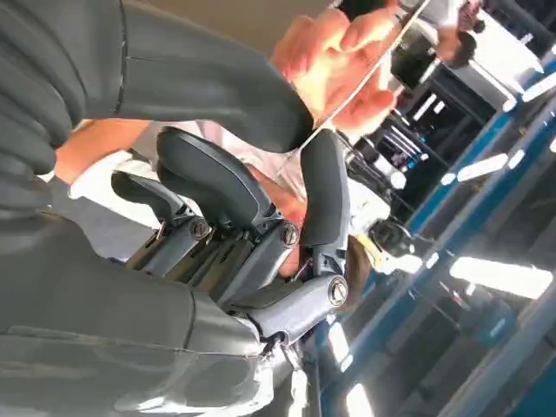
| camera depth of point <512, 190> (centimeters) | 385.4 |
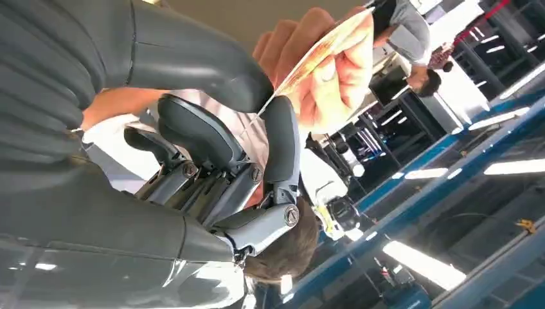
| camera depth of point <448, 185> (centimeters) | 381.6 |
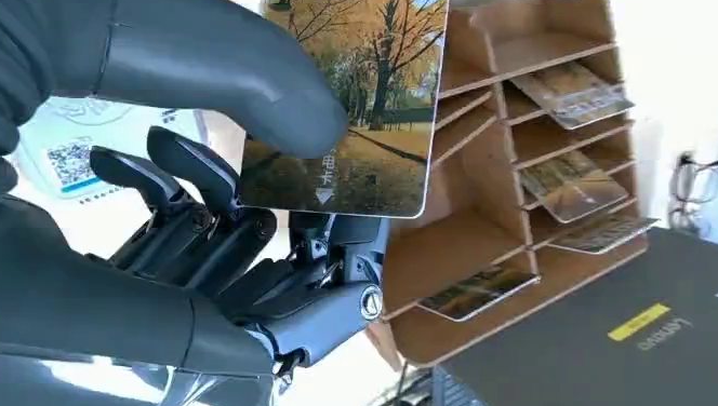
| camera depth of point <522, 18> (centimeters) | 32.1 |
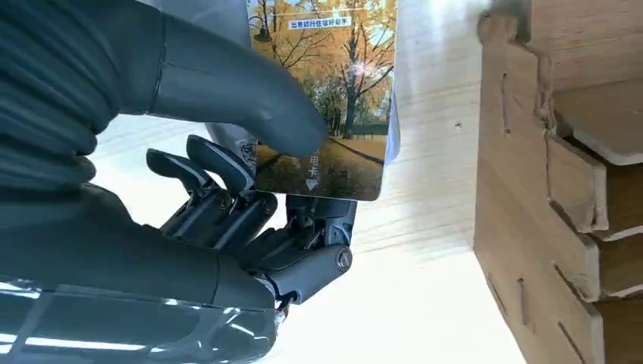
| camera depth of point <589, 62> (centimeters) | 13.2 |
